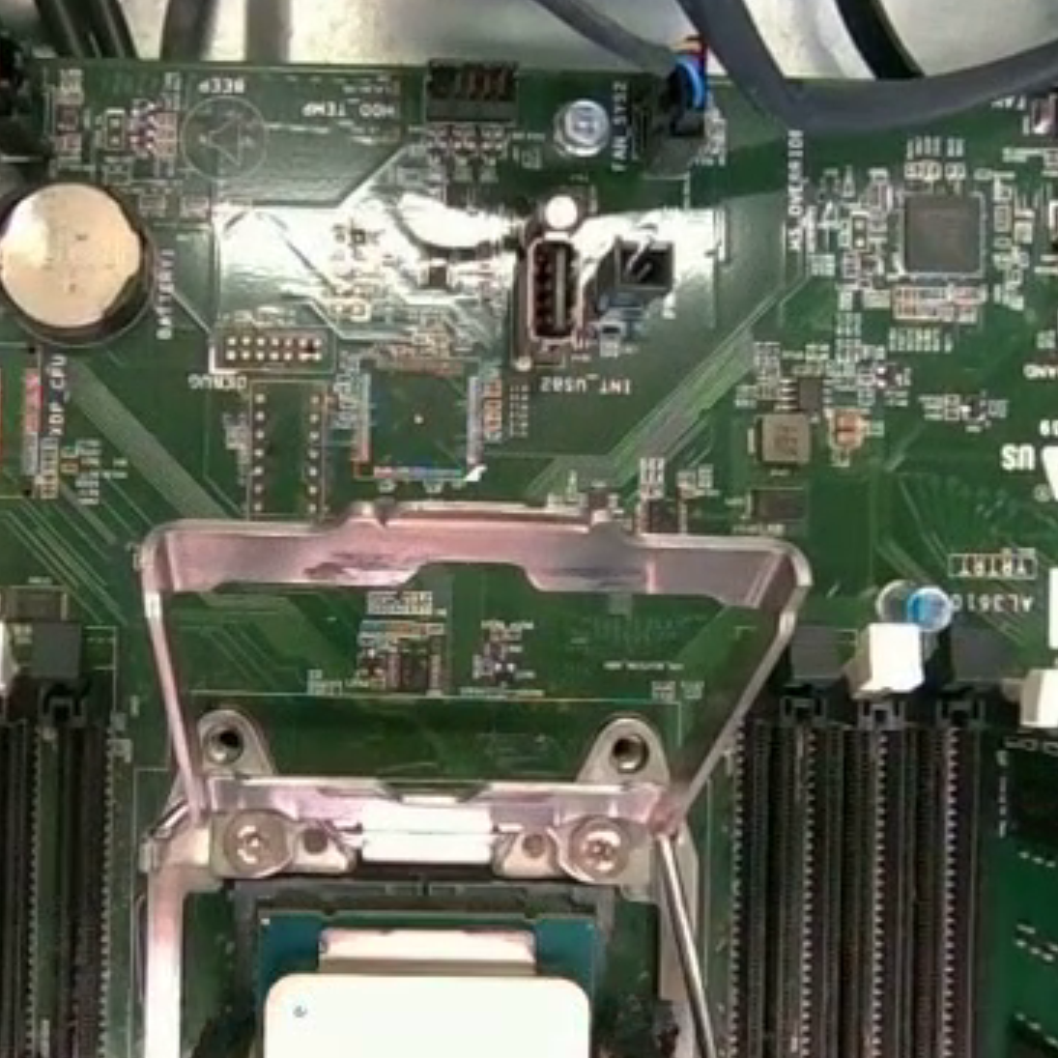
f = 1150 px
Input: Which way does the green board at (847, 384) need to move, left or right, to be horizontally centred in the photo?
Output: Left.
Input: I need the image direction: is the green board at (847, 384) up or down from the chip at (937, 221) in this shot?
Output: Down.
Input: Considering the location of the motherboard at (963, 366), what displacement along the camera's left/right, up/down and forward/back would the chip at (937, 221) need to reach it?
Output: 0.4 centimetres right, 2.1 centimetres down and 0.0 centimetres forward.
